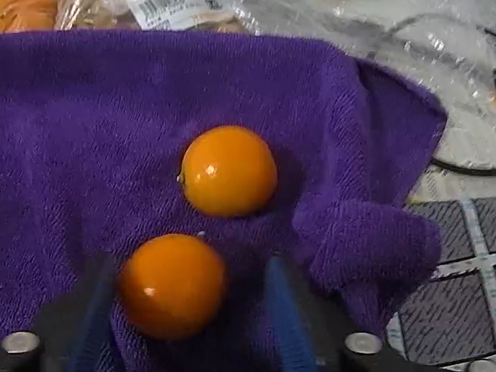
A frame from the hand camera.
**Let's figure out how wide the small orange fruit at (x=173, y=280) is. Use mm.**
30

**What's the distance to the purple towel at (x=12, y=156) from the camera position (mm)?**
188

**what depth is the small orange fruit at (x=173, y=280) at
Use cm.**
11.6

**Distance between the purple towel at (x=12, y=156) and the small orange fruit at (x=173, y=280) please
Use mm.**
113

